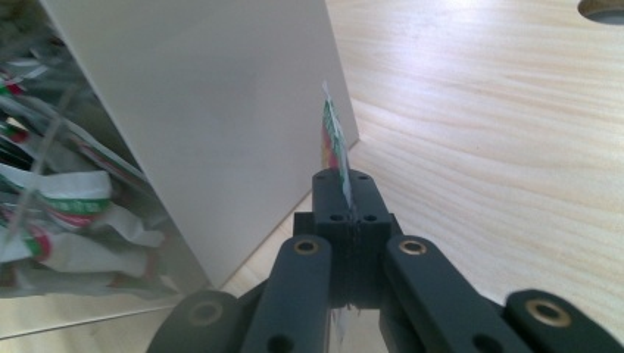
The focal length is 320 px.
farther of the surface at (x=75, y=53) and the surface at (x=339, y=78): the surface at (x=339, y=78)
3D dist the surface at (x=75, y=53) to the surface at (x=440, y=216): 159 mm
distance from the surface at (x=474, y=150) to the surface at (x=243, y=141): 126 mm
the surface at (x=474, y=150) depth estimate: 178 mm
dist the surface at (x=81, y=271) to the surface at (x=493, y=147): 205 mm
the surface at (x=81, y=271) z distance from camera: 127 mm
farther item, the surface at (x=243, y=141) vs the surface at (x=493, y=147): the surface at (x=493, y=147)
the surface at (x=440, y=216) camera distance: 161 mm
